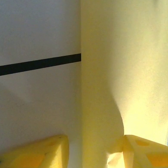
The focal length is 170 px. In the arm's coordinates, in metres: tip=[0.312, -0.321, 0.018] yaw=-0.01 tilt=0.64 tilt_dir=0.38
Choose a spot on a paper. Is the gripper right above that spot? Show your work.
Paper: at (131, 53)
Where the gripper would land: (90, 138)
Error right in the picture ≈ 0.028 m
Error up in the picture ≈ 0.047 m
Picture right, in the arm's axes = (cos(yaw), sin(yaw)) = (cos(-0.01), sin(-0.01)) = (1.000, -0.010)
Picture up, in the arm's axes = (-sin(yaw), cos(yaw)) = (0.010, 1.000)
Move = error right * picture right + error up * picture up = 0.028 * (1.000, -0.010) + 0.047 * (0.010, 1.000) = (0.028, 0.047) m
New position = tip + move = (0.312, -0.321) + (0.028, 0.047) = (0.340, -0.274) m
Length of the move = sqrt(0.028^2 + 0.047^2) = 0.055 m
Lined up (within 0.02 m)? 0.055 >= 0.02, so no
